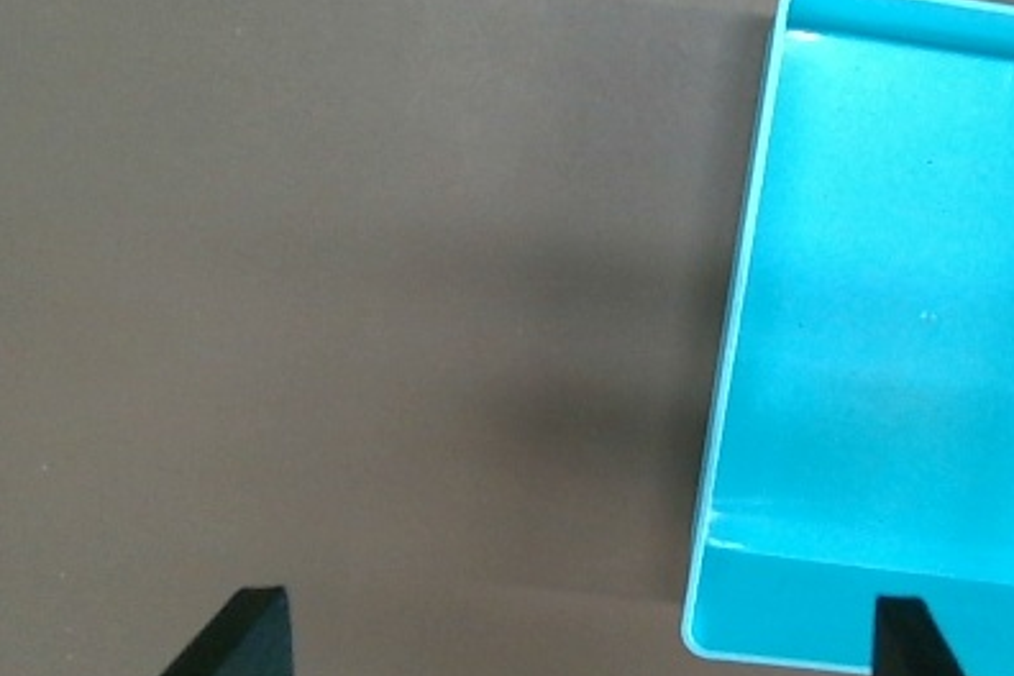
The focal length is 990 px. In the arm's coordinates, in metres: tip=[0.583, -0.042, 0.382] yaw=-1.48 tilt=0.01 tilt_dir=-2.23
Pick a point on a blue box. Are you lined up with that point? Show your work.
Blue box: at (1012, 224)
Going straight down, the gripper lands at: (624, 283)
Error right in the image ≈ 0.212 m
Error up in the image ≈ 0.029 m
Image right, in the arm's axes = (cos(yaw), sin(yaw)) = (cos(-1.48), sin(-1.48)) = (0.091, -0.996)
Image up, in the arm's axes = (-sin(yaw), cos(yaw)) = (0.996, 0.091)
Move = error right × image right + error up × image up = 0.212 × (0.091, -0.996) + 0.029 × (0.996, 0.091) = (0.048, -0.209) m
Goal = tip + move = (0.583, -0.042) + (0.048, -0.209) = (0.631, -0.251) m
Length of the move = √(0.048² + (-0.209)²) = 0.214 m
Lined up (within 0.02 m)? 0.214 ≥ 0.02, so no
